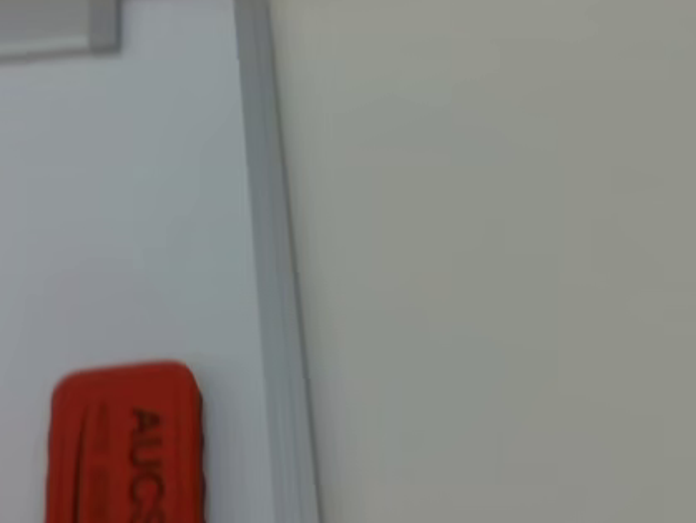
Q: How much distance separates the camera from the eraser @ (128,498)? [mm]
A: It's roughly 363 mm from the lens.
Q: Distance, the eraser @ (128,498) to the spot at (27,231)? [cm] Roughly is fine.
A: 14 cm or so.
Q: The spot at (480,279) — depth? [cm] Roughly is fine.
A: Its depth is about 43 cm.
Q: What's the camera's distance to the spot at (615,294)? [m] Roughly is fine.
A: The depth is 0.42 m.
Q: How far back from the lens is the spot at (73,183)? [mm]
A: Somewhere near 448 mm.
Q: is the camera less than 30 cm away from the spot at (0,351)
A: No.
